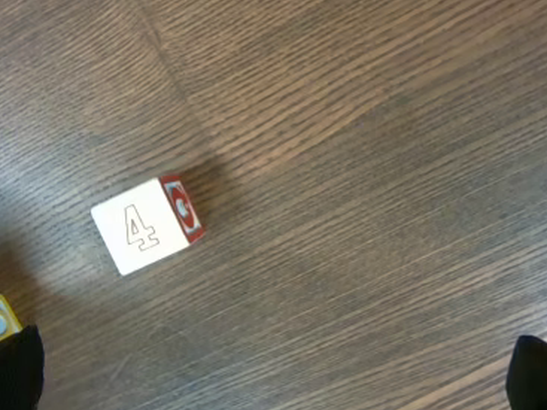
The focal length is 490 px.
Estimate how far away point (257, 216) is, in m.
0.212
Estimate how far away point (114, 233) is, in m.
0.186
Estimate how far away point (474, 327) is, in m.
0.208
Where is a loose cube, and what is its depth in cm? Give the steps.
Location: (148, 228)
Edge pixels: (106, 243), (190, 202)
Apparent span = sqrt((190 - 106)^2 + (243 - 202)^2) = 93 px
Actual span: about 3.7 cm
Depth = focal length * actual span / apparent span = 490 * 3.7 / 93 = 19.5 cm
